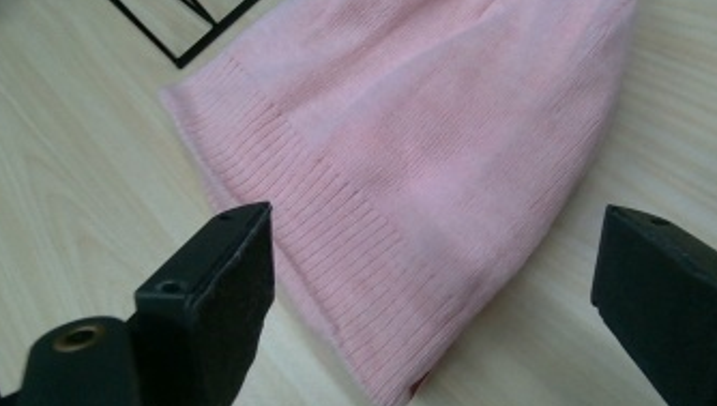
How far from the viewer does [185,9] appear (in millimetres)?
313

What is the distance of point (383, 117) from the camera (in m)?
0.20

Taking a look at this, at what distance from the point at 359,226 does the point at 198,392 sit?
0.410ft

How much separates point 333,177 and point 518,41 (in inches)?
3.85

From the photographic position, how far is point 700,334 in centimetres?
6.6

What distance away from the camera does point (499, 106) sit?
0.19 m

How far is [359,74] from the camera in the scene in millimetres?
221

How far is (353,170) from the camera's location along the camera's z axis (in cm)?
20.0

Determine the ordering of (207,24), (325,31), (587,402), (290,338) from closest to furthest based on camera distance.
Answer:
(587,402) → (290,338) → (325,31) → (207,24)

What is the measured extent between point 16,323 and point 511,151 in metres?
0.26

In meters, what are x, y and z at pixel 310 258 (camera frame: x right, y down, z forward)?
(-0.019, 0.022, 0.189)

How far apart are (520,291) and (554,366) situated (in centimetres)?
2.9

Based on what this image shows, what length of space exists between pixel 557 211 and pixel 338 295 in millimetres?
88

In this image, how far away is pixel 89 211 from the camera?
0.27 metres

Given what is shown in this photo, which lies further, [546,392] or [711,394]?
[546,392]

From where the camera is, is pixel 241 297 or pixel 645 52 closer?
pixel 241 297

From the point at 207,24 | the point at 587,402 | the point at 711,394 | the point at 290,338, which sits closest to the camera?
the point at 711,394

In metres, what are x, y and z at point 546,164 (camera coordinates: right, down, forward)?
(0.072, -0.015, 0.173)

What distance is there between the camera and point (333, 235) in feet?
0.63

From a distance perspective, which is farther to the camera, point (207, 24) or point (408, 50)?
point (207, 24)

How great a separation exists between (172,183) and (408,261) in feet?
0.48

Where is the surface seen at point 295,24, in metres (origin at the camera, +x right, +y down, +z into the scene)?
(-0.031, -0.088, 0.230)

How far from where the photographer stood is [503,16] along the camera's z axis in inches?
7.93
